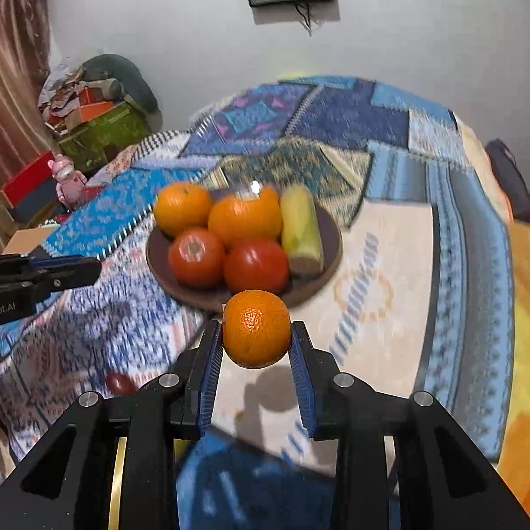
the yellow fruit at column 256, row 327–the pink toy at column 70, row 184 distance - 1.044 m
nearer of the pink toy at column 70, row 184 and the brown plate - the brown plate
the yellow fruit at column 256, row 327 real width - 0.028 m
